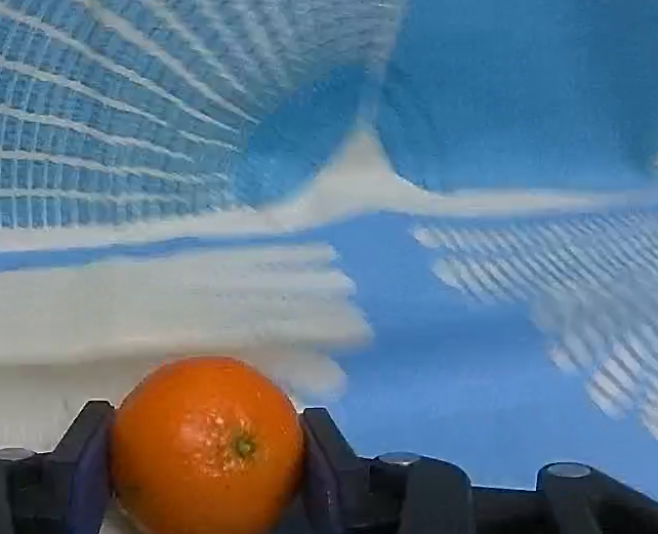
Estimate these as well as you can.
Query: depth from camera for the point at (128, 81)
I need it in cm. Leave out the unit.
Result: 20.2
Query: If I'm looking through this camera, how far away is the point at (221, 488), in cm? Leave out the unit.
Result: 11.9
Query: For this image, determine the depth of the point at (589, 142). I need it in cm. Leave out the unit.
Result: 25.4
